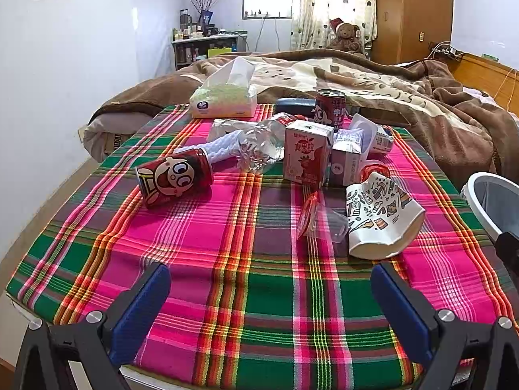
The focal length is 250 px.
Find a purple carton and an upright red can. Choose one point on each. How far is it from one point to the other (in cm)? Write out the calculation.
Purple carton: pixel (349, 157), depth: about 27.6 cm
Upright red can: pixel (330, 109), depth: about 36.4 cm
Difference across the image: about 9.0 cm
Depth difference = 36.4 - 27.6 = 8.8 cm
Total distance = sqrt(difference across the image^2 + depth difference^2) = sqrt(9.0^2 + 8.8^2) = 12.6 cm
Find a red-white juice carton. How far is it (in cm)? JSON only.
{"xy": [307, 153], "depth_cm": 27.7}
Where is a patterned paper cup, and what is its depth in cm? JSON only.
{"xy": [383, 221], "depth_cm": 21.9}
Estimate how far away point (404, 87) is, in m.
1.09
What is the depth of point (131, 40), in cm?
137.6
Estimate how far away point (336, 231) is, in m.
0.24
